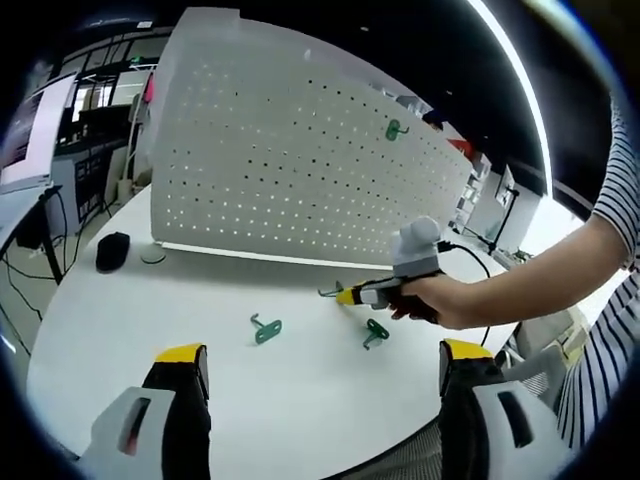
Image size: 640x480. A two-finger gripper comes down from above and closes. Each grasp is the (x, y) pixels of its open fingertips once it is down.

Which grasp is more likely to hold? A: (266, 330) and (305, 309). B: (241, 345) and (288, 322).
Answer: B

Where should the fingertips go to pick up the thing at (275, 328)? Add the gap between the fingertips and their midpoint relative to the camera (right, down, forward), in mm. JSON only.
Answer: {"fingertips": [[254, 324], [281, 345]], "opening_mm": 46, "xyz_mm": [-70, 114, 251]}

